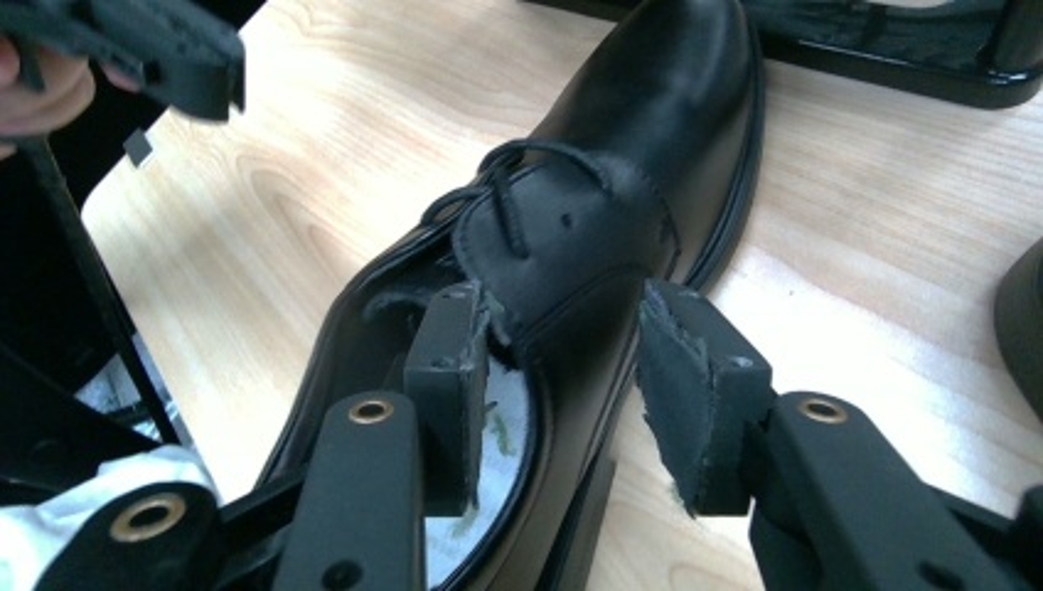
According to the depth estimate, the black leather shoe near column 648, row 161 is 16cm from the camera.
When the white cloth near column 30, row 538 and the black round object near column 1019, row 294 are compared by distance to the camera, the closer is the black round object.
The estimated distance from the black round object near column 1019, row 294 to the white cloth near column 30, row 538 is 43cm.
